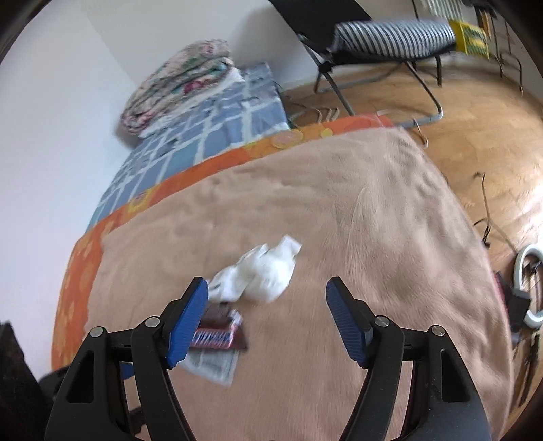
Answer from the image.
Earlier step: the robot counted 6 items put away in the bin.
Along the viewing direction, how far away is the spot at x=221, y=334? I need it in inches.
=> 6.8 in.
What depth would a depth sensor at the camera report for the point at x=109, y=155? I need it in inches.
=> 36.3 in.
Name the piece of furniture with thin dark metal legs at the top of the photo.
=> It is a chair.
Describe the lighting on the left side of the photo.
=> The left side is very bright and looks washed out.
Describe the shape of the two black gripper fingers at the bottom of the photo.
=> They are long and narrow with rounded tips.
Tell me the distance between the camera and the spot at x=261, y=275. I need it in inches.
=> 6.9 in.
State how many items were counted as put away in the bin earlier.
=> The robot counted 6 items put away in the bin.
